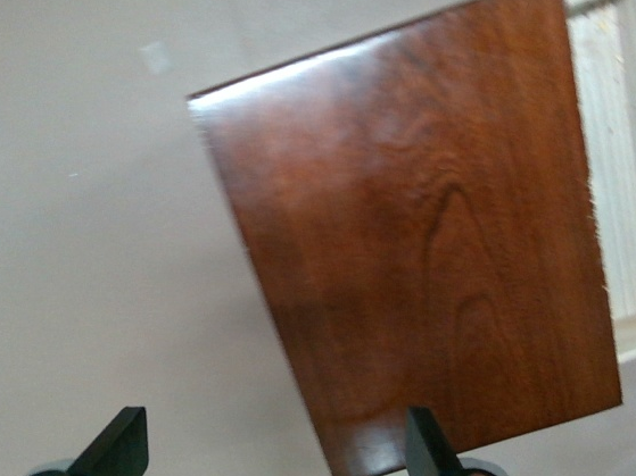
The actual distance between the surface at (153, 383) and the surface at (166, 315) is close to 101 mm.
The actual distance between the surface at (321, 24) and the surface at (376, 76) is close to 224 mm.
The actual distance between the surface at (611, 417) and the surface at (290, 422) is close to 451 mm.
